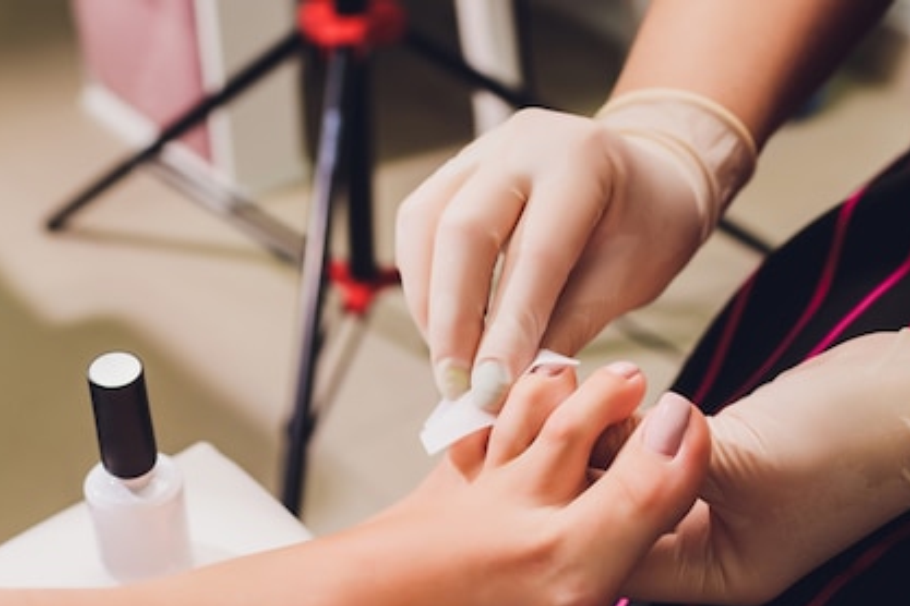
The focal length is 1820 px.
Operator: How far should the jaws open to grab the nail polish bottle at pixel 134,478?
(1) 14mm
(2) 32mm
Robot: 2
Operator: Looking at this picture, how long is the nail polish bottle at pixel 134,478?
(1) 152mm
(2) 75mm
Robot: 2
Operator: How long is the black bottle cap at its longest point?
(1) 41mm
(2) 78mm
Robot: 1
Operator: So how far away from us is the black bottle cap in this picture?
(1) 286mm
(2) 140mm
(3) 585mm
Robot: 3
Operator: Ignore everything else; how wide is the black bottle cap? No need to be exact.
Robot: 18mm
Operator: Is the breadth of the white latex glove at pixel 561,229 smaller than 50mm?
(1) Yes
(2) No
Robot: 2
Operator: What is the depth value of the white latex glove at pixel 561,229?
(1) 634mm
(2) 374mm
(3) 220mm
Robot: 1
